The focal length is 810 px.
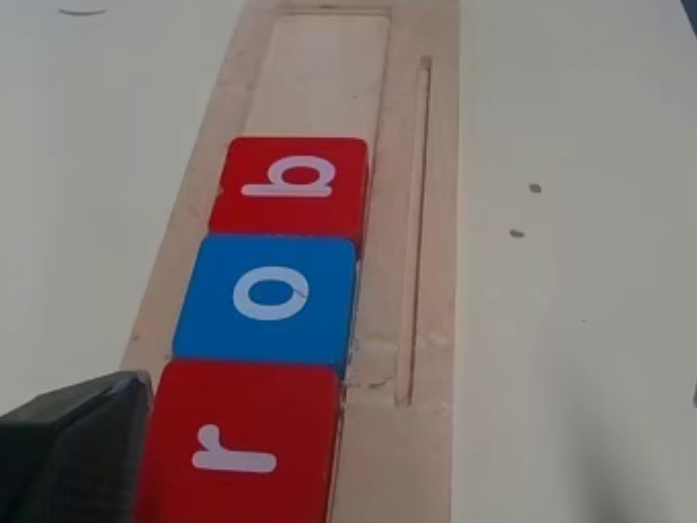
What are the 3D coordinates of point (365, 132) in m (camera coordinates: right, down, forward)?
(0.004, -0.030, 0.192)

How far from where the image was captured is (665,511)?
0.129m

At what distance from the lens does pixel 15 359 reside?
6.09 inches

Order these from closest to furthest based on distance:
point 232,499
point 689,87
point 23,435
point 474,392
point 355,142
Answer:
point 23,435 < point 232,499 < point 474,392 < point 355,142 < point 689,87

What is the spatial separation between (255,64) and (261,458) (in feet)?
0.395

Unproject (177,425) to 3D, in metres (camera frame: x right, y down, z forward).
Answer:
(-0.028, 0.027, 0.131)

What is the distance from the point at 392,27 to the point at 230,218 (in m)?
0.085

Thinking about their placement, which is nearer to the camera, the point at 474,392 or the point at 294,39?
the point at 474,392

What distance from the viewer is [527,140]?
19.5 centimetres

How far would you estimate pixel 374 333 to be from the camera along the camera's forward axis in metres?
0.149

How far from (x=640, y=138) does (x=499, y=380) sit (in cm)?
8.2

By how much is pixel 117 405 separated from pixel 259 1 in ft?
0.555

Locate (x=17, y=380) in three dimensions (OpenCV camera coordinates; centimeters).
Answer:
(-6.3, 2.3, 15.1)

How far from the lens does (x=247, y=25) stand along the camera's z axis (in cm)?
22.6

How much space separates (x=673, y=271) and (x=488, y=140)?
0.179ft

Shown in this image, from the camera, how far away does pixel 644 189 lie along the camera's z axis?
18.3 centimetres

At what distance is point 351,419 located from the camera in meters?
0.136

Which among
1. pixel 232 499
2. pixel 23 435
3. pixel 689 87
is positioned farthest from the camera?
pixel 689 87

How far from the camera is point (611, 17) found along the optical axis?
9.07 inches

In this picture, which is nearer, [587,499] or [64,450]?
[64,450]

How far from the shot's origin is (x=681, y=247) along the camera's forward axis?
17.1 centimetres

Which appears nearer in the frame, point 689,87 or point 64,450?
point 64,450

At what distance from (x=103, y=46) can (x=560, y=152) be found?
0.424 ft
